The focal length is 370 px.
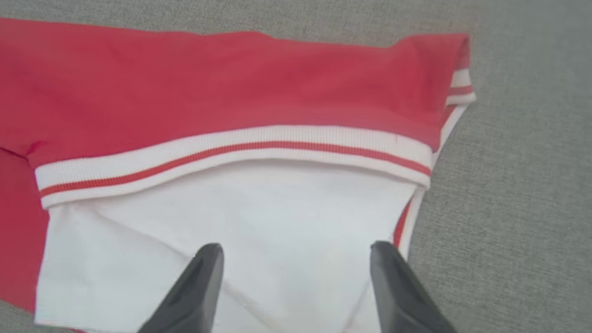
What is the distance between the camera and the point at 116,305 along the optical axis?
14.0 cm

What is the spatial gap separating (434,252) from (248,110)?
97 millimetres

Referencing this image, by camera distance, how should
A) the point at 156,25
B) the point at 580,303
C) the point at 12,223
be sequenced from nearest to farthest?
the point at 580,303 < the point at 12,223 < the point at 156,25

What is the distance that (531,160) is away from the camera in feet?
0.518

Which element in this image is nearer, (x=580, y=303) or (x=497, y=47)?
(x=580, y=303)

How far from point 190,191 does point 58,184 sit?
51 millimetres

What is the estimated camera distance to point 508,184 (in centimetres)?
15.5

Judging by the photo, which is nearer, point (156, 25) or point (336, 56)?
point (336, 56)

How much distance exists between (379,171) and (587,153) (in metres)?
0.090

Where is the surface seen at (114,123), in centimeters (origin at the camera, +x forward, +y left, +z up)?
(15.9, 7.7, 1.8)

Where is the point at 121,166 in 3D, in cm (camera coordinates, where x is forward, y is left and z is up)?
(15.0, 7.0, 0.0)

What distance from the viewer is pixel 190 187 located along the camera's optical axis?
15.3 centimetres

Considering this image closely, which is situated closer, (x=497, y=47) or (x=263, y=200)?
(x=263, y=200)

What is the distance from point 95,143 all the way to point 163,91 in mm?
36

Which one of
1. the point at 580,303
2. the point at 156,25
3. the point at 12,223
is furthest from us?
the point at 156,25

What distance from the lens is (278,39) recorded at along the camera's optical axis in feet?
0.571

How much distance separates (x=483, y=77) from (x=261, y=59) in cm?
9.9

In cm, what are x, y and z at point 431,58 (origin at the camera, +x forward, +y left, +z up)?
(15.2, -5.2, 4.1)

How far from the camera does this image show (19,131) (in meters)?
0.165

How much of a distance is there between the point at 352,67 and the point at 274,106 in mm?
36

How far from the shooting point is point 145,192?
15.2 centimetres

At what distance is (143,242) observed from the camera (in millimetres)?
149

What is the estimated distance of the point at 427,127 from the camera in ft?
0.485
